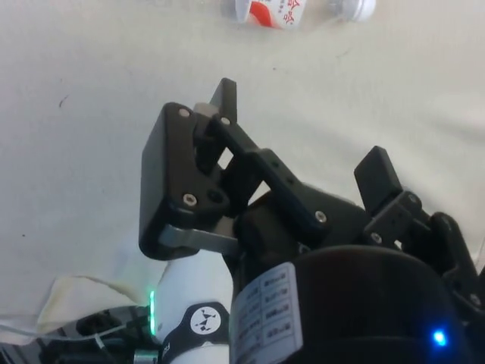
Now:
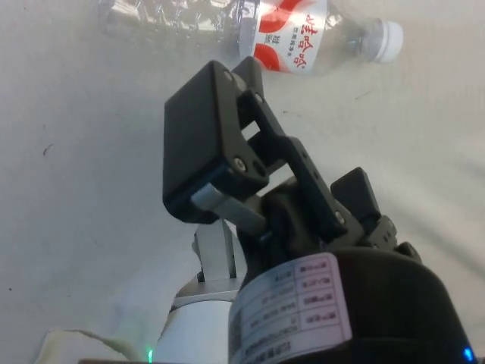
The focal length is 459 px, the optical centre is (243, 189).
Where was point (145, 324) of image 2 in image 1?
[147, 268]
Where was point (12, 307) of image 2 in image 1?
[24, 253]
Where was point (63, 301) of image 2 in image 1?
[72, 247]
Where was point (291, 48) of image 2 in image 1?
[281, 6]
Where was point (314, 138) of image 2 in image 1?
[300, 93]
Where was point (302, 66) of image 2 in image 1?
[291, 22]
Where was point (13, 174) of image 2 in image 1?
[31, 124]
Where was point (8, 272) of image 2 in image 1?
[22, 219]
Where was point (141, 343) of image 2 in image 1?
[143, 287]
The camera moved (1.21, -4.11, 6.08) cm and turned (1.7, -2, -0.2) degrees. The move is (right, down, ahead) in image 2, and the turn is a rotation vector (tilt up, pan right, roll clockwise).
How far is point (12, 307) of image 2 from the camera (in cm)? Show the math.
Match in image 1: (24, 253)
Lens distortion: small
Corrected for the turn = (24, 253) rotated by (-1.7, 2, 0.2) degrees = (42, 265)
Parallax in y = 265 − 307 = -42 px
Pixels from centre = 265 − 189 = 76 px
Depth = (focal length × move down − pixels from centre × move ahead) / parallax = (459 × (-4.11) − 76 × 6.08) / (-42) = (-1886.49 − 462.08) / (-42) = -2348.57 / (-42) = 55.9 cm
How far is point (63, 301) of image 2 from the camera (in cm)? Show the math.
Match in image 1: (72, 247)
Lens distortion: small
Corrected for the turn = (72, 247) rotated by (-1.7, 2, 0.2) degrees = (89, 260)
Parallax in y = 260 − 301 = -41 px
Pixels from centre = 260 − 189 = 71 px
Depth = (focal length × move down − pixels from centre × move ahead) / parallax = (459 × (-4.11) − 71 × 6.08) / (-41) = (-1886.49 − 431.68) / (-41) = -2318.17 / (-41) = 56.5 cm
